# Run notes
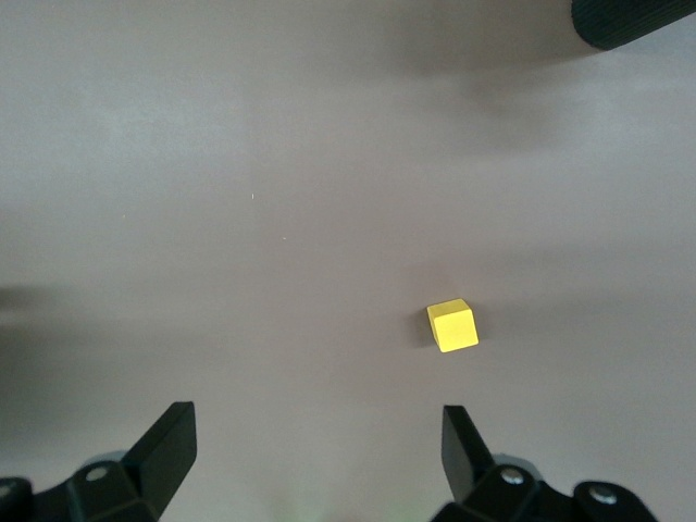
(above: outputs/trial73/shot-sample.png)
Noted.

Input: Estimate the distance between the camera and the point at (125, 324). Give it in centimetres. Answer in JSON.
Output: {"result_cm": 58.8}
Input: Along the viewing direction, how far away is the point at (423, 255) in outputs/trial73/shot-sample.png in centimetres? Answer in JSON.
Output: {"result_cm": 56.3}
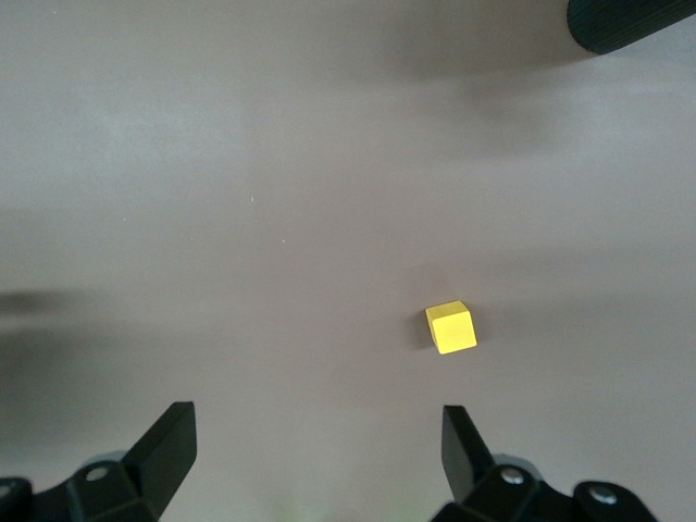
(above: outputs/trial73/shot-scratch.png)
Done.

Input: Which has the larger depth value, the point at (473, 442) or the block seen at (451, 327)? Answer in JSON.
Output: {"result": "block seen at (451, 327)"}
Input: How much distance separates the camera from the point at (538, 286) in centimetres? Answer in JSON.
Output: {"result_cm": 57.4}
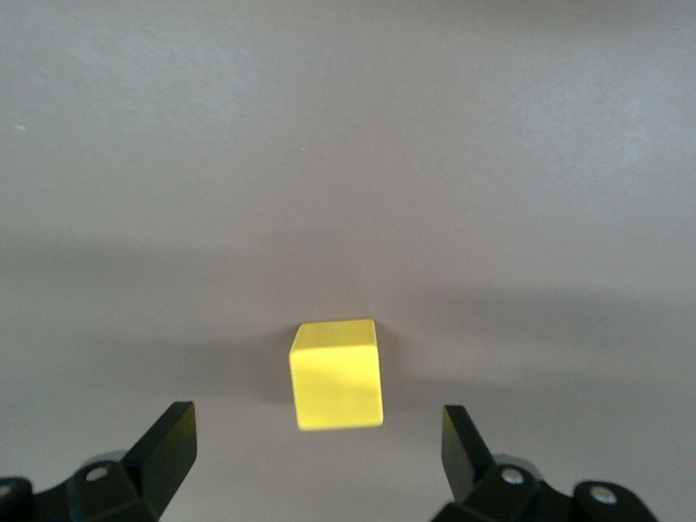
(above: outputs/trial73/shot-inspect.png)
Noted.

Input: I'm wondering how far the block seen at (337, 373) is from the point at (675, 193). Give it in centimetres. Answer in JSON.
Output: {"result_cm": 24.0}
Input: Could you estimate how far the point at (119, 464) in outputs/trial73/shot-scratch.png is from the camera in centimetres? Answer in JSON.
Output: {"result_cm": 10.9}
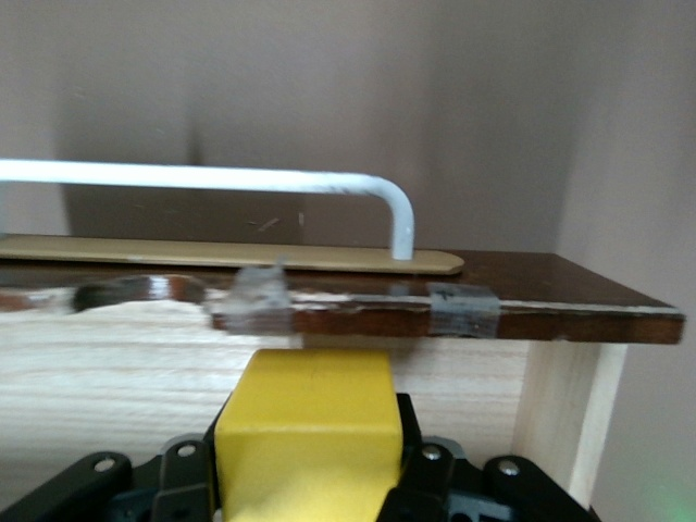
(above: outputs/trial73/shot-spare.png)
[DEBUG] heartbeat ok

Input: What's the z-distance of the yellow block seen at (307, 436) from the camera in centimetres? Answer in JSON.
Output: {"result_cm": 11.3}
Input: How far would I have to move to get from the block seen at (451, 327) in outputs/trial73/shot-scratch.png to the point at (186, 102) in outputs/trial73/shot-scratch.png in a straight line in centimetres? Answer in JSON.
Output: {"result_cm": 44.1}
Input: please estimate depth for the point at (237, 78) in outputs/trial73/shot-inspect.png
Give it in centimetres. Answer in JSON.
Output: {"result_cm": 25.6}
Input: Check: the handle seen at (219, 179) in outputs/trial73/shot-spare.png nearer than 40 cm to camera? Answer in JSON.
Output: {"result": true}
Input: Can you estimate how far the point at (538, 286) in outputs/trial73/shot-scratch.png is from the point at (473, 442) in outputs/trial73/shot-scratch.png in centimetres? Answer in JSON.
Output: {"result_cm": 50.4}
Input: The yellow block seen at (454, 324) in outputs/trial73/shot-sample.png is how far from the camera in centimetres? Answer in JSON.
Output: {"result_cm": 53.4}
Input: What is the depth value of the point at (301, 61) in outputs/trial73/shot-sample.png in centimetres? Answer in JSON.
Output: {"result_cm": 51.3}
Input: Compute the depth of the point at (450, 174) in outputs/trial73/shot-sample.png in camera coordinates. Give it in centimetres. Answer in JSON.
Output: {"result_cm": 54.1}
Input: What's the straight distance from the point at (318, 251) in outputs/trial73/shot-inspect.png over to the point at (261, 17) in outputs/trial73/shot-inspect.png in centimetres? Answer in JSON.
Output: {"result_cm": 14.5}
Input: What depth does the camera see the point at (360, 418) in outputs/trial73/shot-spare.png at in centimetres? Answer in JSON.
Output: {"result_cm": 11.7}
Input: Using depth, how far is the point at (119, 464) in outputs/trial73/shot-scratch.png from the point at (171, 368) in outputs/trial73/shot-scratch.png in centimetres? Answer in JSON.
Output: {"result_cm": 54.0}
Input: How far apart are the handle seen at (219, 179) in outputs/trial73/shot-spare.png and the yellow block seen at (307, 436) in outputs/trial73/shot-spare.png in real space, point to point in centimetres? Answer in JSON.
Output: {"result_cm": 9.7}
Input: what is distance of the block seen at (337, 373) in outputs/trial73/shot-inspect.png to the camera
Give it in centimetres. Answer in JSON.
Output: {"result_cm": 24.1}
